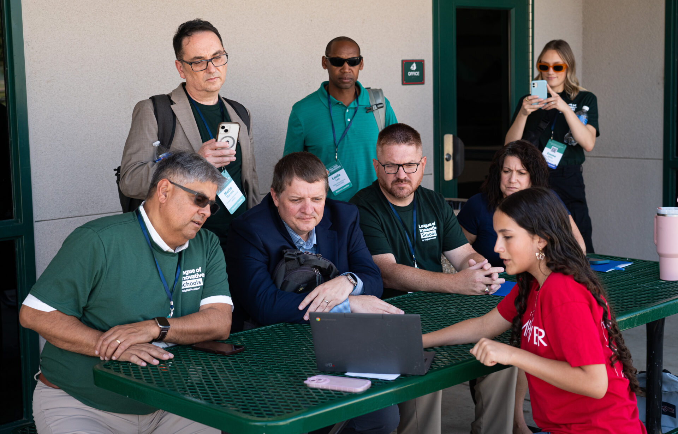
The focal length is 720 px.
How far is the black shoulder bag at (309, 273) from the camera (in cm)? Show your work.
Edge pixels: (277, 263), (338, 275)
True size parallel to the image plane ≈ 22.6 cm
Size in pixels = √((338 − 277)² + (275 − 263)²) = 62 px
Depth = focal length × true size / size in pixels = 720 × 22.6 / 62 = 262.5 cm
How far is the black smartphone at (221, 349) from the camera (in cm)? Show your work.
Edge pixels: (194, 343), (242, 351)
True size parallel to the image plane ≈ 14.2 cm
Size in pixels = √((242 − 194)² + (351 − 343)²) = 49 px
Depth = focal length × true size / size in pixels = 720 × 14.2 / 49 = 208.7 cm
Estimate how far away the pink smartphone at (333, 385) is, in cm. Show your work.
Edge pixels: (306, 379), (369, 387)
True size parallel to the image plane ≈ 15.9 cm
Size in pixels = √((369 − 306)² + (387 − 379)²) = 64 px
Depth = focal length × true size / size in pixels = 720 × 15.9 / 64 = 178.9 cm
